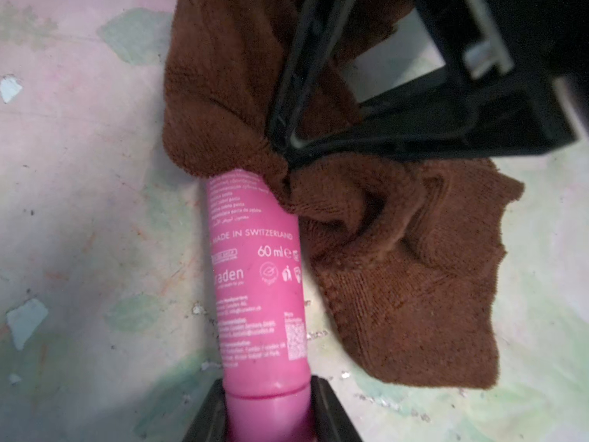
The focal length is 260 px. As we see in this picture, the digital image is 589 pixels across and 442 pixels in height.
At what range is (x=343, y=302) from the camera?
10.1 centimetres

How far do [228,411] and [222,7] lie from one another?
0.119m

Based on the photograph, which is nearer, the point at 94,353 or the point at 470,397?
the point at 94,353

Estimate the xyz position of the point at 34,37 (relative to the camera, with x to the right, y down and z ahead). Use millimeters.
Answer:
(-117, -78, 109)

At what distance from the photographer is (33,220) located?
9.4 cm

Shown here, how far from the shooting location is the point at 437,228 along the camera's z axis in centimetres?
10.4

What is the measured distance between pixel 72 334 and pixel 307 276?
9.0 cm

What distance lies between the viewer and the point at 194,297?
97 mm

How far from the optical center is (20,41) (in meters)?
0.108

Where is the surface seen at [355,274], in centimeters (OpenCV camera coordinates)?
(2.3, 1.9, 10.1)

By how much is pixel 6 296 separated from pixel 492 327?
193 mm

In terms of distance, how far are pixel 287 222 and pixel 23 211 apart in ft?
0.343

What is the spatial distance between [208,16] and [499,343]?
16.0 centimetres

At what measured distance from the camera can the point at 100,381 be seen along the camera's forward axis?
86mm

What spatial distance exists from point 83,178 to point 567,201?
8.67 inches

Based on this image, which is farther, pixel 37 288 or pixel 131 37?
pixel 131 37

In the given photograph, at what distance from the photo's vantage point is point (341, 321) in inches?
3.99

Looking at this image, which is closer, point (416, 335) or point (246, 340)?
point (246, 340)

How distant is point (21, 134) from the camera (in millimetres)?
100

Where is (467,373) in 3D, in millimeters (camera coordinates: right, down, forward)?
(65, 54, 104)

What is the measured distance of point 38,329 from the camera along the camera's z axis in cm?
8.6
